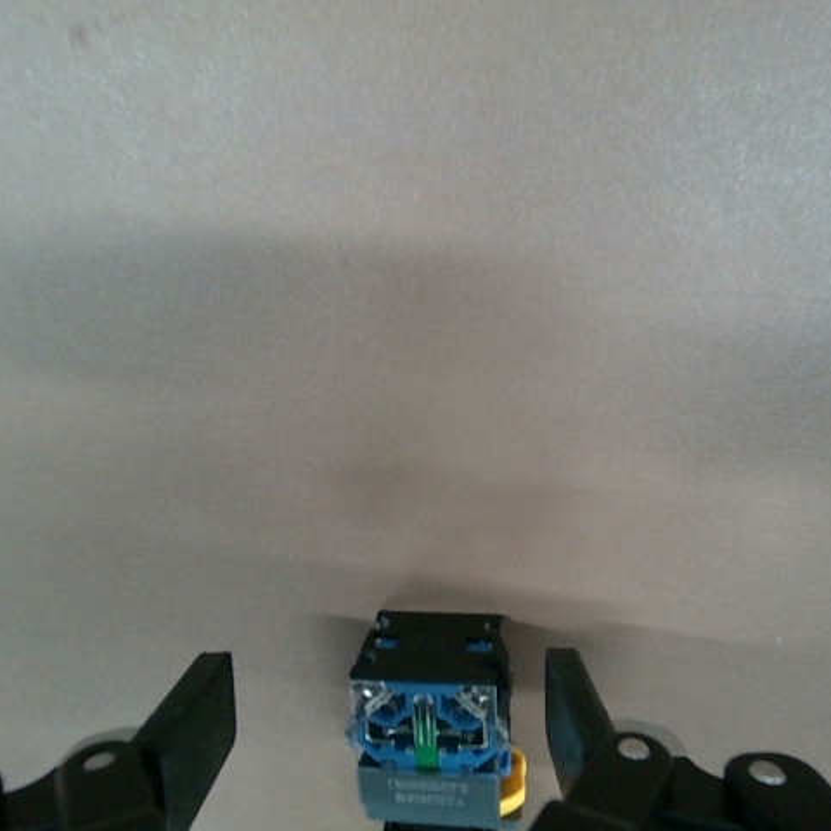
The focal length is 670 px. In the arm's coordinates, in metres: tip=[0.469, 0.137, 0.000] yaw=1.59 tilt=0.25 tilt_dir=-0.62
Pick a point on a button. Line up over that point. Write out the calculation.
Button: pixel (428, 727)
Spot straight below the gripper: (390, 676)
Gap right in the picture: about 0.012 m
Gap up in the picture: about 0.000 m
Picture right, in the arm's axes = (cos(yaw), sin(yaw)) = (cos(1.59), sin(1.59)) = (-0.019, 1.000)
Picture up, in the arm's axes = (-sin(yaw), cos(yaw)) = (-1.000, -0.019)
Move = gap right * picture right + gap up * picture up = 0.012 * (-0.019, 1.000) + 0.000 * (-1.000, -0.019) = (0.000, 0.012) m
Target = tip + move = (0.469, 0.137) + (0.000, 0.012) = (0.469, 0.149) m
Length of the move = sqrt(0.000^2 + 0.012^2) = 0.012 m
Lined up to begin with (within 0.02 m)? 0.012 < 0.02, so yes
